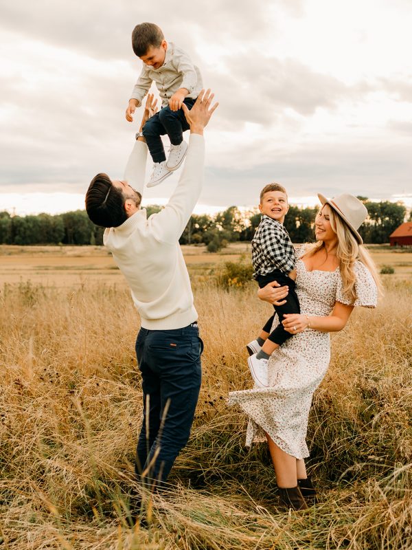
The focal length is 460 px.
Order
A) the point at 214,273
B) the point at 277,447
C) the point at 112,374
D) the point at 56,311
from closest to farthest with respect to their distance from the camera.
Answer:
the point at 277,447 < the point at 112,374 < the point at 56,311 < the point at 214,273

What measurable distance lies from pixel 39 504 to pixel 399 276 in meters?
22.6

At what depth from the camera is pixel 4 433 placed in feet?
12.2

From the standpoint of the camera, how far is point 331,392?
3936mm

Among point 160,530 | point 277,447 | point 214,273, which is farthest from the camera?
point 214,273

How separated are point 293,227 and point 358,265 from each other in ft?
36.6

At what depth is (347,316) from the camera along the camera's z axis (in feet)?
9.25

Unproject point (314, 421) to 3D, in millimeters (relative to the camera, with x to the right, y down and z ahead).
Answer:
(885, 1192, 3779)

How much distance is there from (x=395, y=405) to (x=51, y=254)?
43.9 meters

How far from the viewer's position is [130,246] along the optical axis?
2.46 m

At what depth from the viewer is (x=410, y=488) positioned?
9.19ft

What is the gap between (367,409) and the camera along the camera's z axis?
144 inches

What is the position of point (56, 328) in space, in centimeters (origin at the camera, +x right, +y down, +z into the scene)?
(-209, 75, 650)

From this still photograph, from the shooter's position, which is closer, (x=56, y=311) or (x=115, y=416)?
(x=115, y=416)

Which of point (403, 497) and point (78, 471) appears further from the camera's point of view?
point (78, 471)

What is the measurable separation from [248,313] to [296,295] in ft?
11.6

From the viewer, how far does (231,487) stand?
127 inches

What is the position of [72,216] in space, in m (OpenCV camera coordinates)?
(-13.88, -6.03, 48.31)

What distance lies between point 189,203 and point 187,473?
6.94 feet

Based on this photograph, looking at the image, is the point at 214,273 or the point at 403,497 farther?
the point at 214,273

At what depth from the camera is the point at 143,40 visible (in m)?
3.04

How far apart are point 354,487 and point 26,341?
406cm

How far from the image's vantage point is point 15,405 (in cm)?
393
